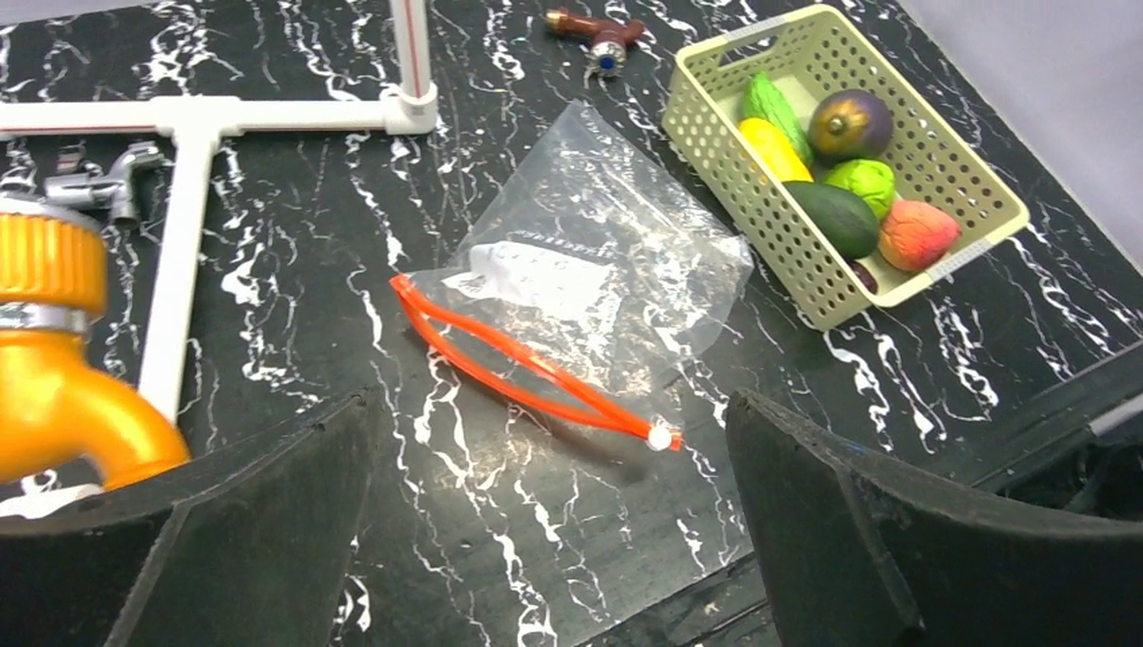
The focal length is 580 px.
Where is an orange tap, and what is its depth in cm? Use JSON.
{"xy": [73, 414], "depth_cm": 14.3}
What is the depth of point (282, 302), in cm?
47.2
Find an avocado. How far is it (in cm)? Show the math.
Pixel: (839, 212)
Edge pixels: (815, 183), (871, 251)
Size in the image = √((871 − 815)² + (251 − 183)²) = 88 px
True size ≈ 7.3 cm
Depth = focal length × true size ÷ size in the image = 580 × 7.3 ÷ 88 = 48.1 cm
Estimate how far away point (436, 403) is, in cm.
45.6
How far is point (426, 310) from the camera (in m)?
0.43
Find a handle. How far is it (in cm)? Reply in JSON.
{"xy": [612, 418], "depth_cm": 40.5}
